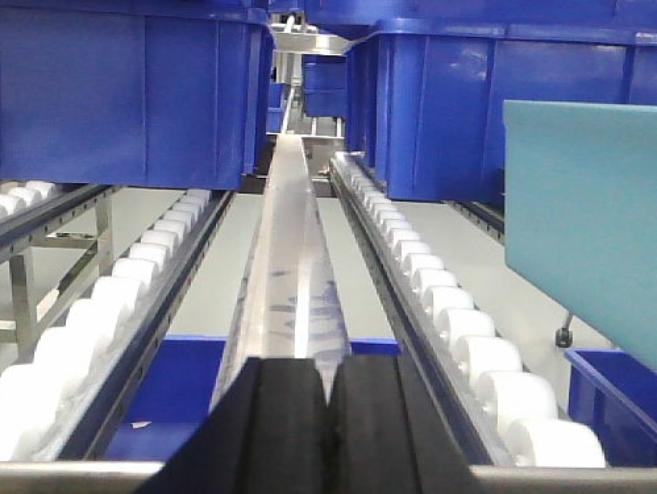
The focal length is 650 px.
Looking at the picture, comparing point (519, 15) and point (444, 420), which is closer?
point (444, 420)

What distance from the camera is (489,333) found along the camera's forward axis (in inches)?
12.51

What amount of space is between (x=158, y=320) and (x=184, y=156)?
282mm

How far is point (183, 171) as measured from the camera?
1.998 feet

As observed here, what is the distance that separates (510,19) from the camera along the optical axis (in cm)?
58.7

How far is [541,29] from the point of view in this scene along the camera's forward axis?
0.576 metres

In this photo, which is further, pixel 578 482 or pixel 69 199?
pixel 69 199

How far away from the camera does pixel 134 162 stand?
0.606 m

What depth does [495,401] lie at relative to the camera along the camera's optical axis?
0.263 metres

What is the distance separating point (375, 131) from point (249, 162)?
165 mm

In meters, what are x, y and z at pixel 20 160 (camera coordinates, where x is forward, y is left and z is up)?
(0.591, 0.282, 0.080)

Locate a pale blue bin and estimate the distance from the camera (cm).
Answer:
(647, 244), 29.3 cm

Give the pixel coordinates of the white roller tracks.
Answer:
(107, 308)

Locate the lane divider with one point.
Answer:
(292,257)

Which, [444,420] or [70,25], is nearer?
[444,420]

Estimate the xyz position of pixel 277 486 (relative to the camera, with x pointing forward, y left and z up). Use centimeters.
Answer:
(7.6, 0.6, -2.7)

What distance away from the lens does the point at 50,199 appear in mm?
583

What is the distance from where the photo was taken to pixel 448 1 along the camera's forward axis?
23.65 inches

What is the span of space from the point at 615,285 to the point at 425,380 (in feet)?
0.333

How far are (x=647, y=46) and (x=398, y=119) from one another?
225 millimetres
